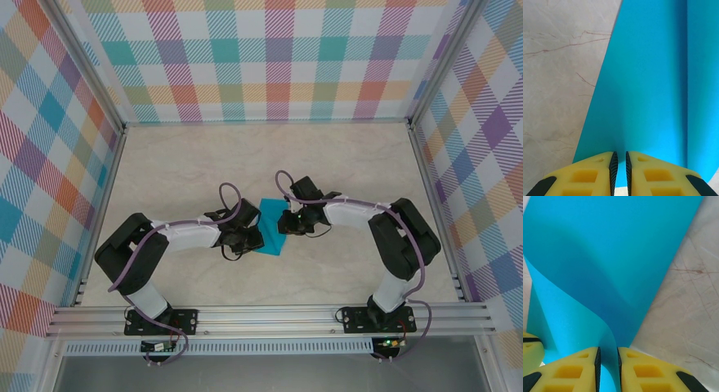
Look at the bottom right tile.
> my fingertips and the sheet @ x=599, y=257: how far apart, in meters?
Around 0.057 m.
